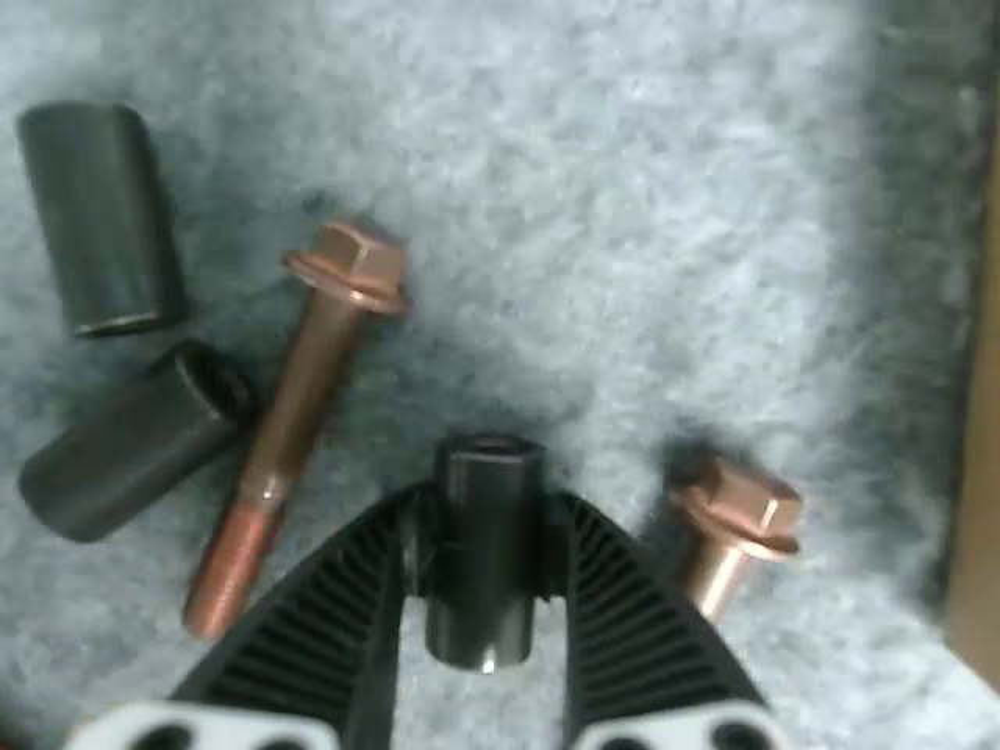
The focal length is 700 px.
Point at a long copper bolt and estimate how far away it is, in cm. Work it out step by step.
Position in the image: (744, 511)
Edges: (686, 562), (781, 481)
Size in pixels = √((781 − 686)² + (562 − 481)²) = 125 px
Physical size ≈ 1.9 cm
Distance = focal length × physical size ÷ size in pixels = 700 × 1.9 ÷ 125 = 10.6 cm
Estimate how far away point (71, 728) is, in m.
0.132
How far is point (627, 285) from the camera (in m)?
0.114
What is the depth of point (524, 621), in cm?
10.9
